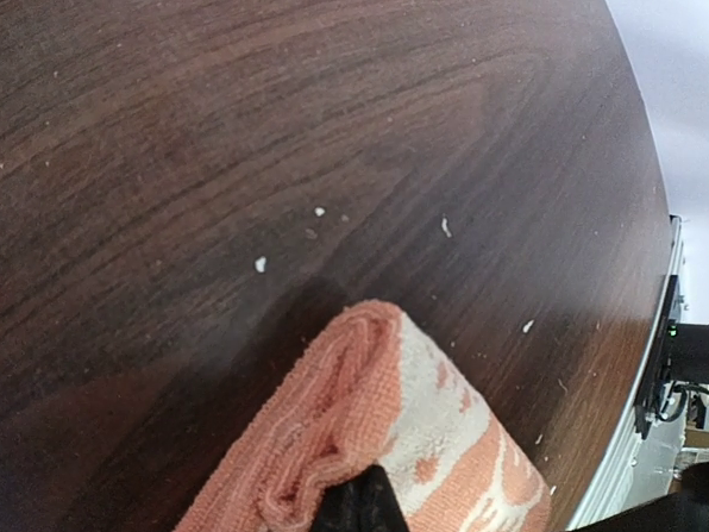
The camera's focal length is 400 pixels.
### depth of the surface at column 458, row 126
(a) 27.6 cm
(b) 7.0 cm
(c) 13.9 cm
c

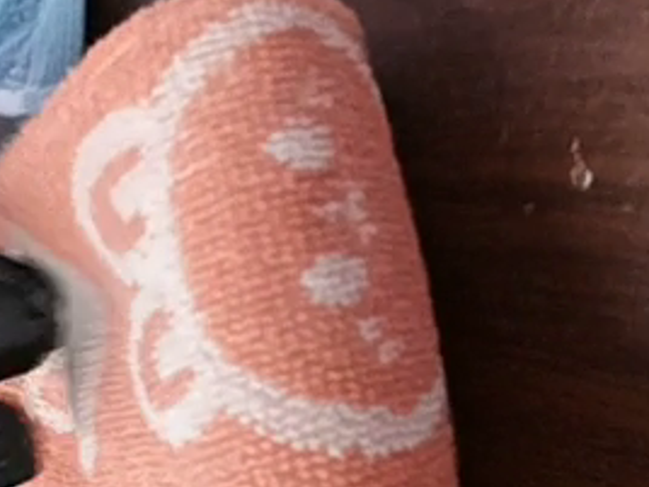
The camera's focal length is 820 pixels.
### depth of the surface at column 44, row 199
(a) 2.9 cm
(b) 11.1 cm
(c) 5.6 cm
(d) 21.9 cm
b

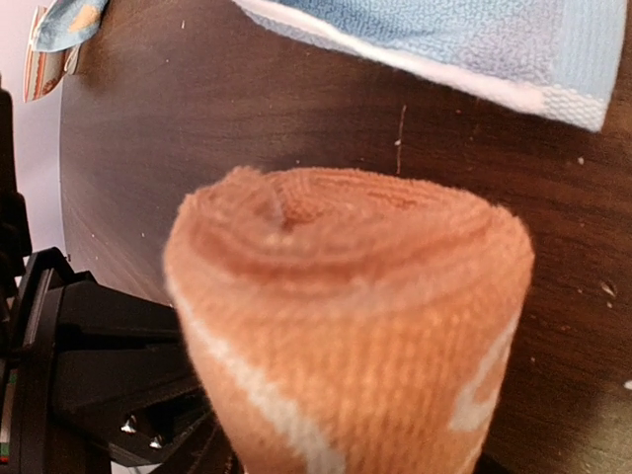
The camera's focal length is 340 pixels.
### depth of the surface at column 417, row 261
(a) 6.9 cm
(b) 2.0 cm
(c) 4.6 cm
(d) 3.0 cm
a

